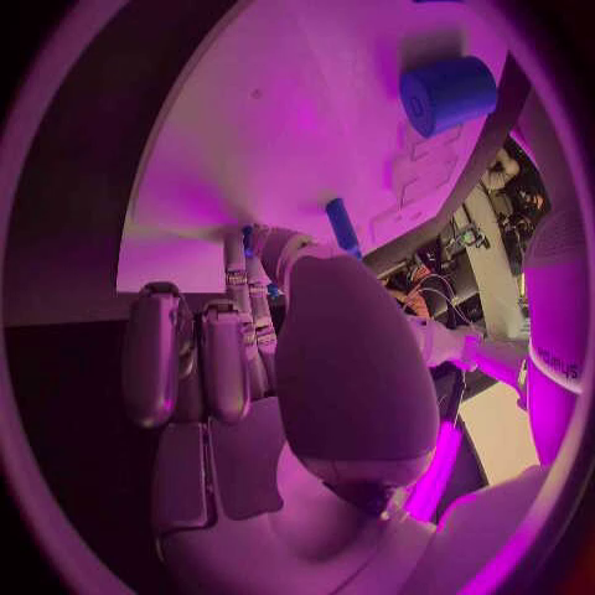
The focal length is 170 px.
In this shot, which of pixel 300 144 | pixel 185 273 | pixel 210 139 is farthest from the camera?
pixel 185 273

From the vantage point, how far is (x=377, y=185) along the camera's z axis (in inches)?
5.38

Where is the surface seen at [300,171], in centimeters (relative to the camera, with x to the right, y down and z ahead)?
(0.5, -6.7, 9.9)

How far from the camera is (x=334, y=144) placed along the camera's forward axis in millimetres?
87

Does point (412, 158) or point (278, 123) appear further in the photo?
point (412, 158)

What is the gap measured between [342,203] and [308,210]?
1.21 inches

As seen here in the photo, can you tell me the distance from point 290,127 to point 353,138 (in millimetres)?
46

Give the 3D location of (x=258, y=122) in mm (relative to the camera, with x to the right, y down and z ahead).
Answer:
(-17, -67, 61)

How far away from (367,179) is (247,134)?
110mm

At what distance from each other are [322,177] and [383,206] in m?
0.112

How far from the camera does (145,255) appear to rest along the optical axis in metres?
0.095

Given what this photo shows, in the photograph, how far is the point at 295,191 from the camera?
4.49 inches

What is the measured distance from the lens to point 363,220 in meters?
0.193

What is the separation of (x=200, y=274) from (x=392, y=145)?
0.661 ft

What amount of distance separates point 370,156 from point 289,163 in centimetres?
6.6

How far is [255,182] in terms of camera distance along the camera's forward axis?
3.69 inches

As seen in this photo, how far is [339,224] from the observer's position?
0.405ft

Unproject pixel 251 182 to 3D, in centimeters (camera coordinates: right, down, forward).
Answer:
(-2.6, -5.7, 9.2)

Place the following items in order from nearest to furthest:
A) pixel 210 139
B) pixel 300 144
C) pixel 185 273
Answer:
pixel 210 139 → pixel 300 144 → pixel 185 273

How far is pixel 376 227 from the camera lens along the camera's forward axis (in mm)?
217

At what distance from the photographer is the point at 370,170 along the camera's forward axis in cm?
11.7

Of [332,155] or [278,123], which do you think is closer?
[278,123]
